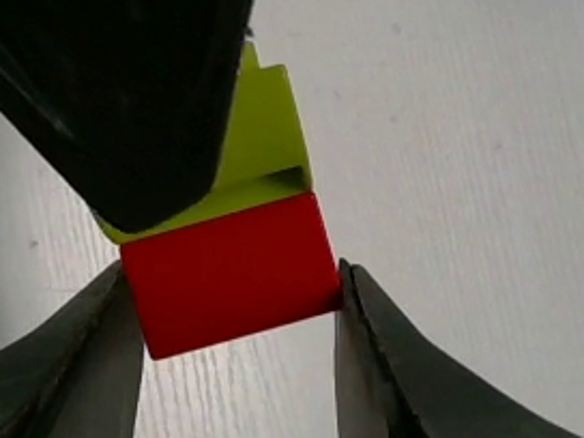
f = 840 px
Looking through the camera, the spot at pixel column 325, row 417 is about 33.5cm away.
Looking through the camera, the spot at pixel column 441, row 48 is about 37.6cm away.
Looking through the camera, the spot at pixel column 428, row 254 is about 36.1cm away.
